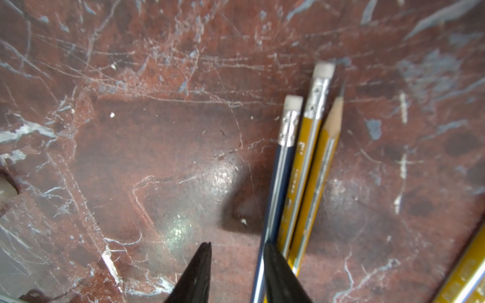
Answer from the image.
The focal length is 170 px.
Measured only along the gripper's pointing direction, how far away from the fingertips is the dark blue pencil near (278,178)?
Around 0.3in to go.
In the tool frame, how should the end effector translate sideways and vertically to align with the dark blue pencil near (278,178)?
It's 0.8in right and 1.6in up in the gripper's frame.
